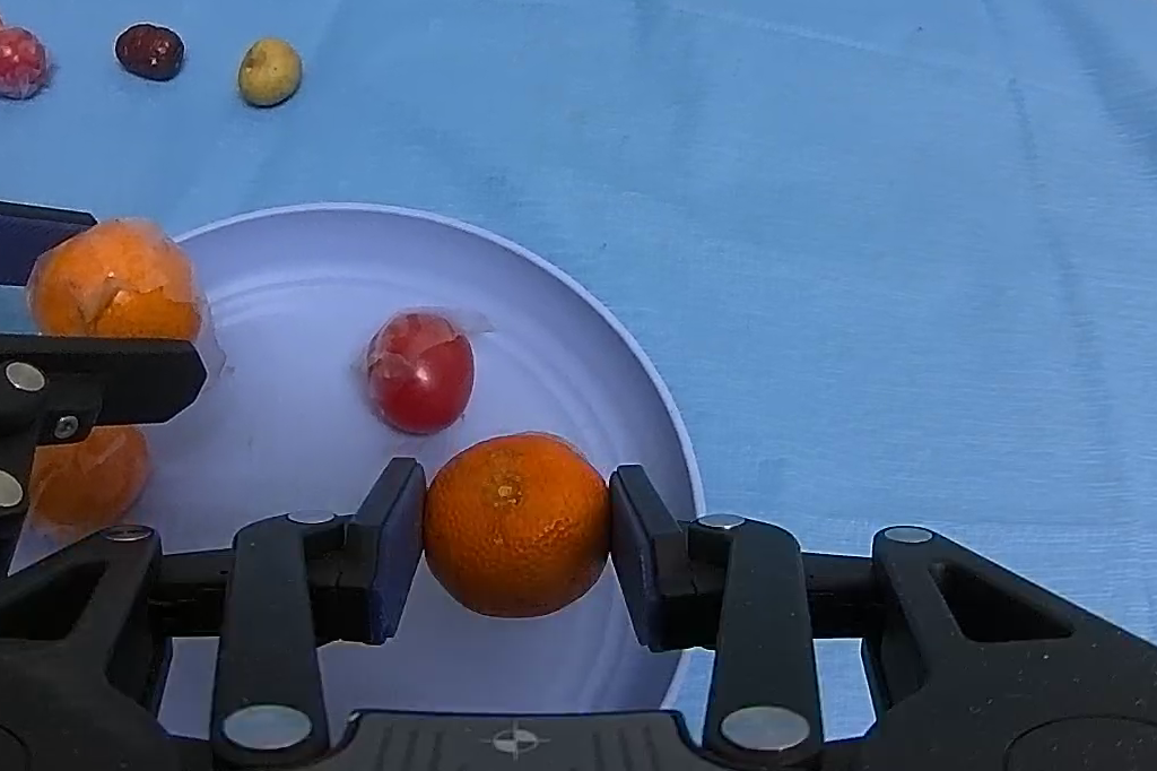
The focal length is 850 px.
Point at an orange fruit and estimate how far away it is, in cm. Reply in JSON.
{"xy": [515, 513], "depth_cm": 13.2}
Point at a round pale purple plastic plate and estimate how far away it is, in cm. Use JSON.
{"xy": [302, 284], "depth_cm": 25.3}
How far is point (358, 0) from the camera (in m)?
0.357
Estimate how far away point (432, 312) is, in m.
0.234
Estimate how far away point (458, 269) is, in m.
0.247
